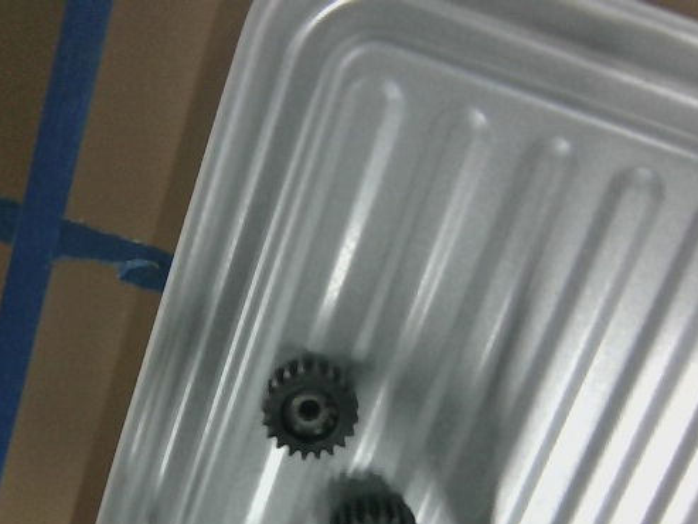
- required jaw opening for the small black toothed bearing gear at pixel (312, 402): 2.0 cm.
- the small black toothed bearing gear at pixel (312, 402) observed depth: 14.2 cm.
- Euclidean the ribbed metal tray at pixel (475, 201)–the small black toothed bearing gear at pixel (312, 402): 5.6 cm.
